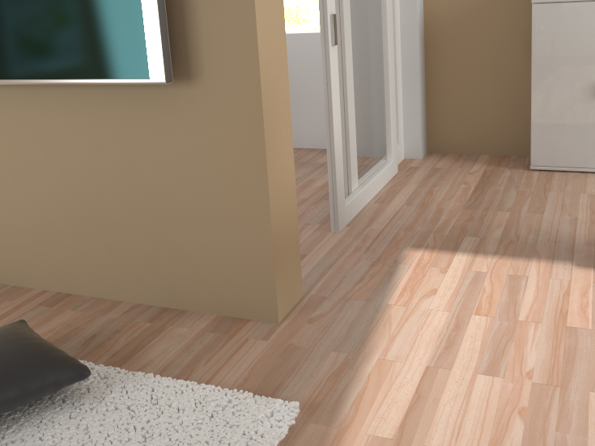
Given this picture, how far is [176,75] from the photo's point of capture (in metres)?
2.67

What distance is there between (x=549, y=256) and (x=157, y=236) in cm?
177

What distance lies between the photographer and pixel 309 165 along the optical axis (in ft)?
16.7

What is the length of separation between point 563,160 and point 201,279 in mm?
2683

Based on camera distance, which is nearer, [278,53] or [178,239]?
[278,53]

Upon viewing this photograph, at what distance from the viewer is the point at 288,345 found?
106 inches

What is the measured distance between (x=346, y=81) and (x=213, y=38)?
1.36 meters

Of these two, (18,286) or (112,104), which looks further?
(18,286)

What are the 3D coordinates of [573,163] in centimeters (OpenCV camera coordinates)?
(175, -37, 450)

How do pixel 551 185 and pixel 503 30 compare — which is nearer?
pixel 551 185

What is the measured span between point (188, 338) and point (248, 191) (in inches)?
24.0

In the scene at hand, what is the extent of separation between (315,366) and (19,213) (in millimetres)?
1571

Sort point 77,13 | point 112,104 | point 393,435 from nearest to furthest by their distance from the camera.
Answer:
point 393,435 → point 77,13 → point 112,104

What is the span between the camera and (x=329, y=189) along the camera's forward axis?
3.71 meters

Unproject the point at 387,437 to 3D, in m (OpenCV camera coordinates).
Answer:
(0.26, 0.62, 2.15)

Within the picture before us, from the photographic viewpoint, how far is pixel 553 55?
4.32m

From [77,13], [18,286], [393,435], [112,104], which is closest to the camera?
[393,435]

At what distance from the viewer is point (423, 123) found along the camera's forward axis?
509 cm

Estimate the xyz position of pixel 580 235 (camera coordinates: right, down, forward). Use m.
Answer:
(1.38, 0.06, 3.53)

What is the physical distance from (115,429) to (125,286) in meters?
0.98

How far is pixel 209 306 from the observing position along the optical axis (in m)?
2.96

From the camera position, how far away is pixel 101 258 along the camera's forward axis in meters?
3.11

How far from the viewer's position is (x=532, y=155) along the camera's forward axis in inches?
181
